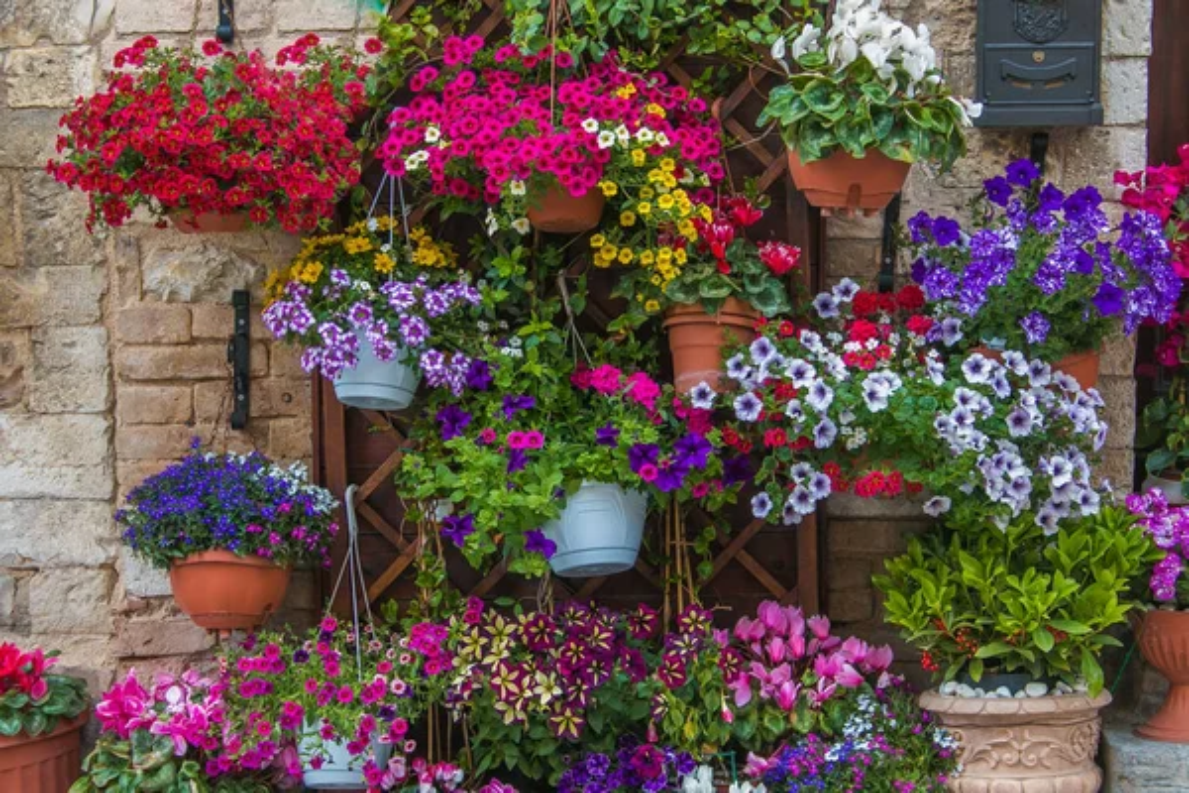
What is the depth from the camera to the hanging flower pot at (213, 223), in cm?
477.7
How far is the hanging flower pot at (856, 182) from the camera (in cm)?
455.5
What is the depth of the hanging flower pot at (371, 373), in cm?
472.7
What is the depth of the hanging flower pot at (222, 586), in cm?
472.7
